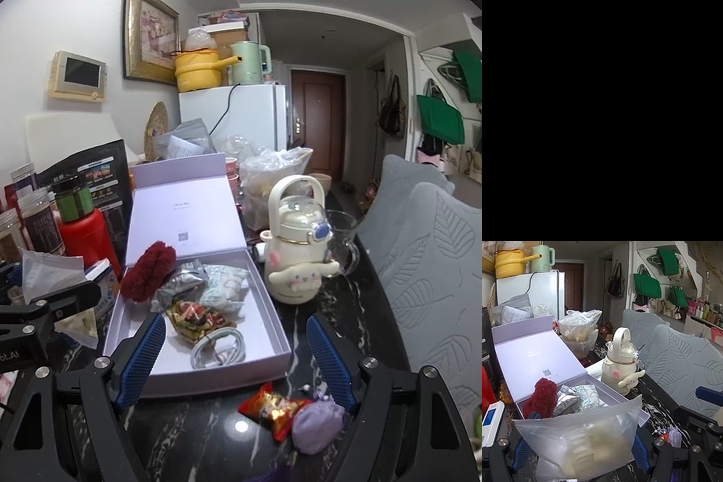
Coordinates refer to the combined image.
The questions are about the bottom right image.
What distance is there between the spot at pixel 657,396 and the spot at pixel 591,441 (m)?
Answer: 0.427 metres.
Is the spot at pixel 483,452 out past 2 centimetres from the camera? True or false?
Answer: True.
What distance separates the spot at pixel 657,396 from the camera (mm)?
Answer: 444 millimetres.
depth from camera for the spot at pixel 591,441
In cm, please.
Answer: 7.2 centimetres.
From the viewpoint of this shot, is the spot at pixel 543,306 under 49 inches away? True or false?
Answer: True.
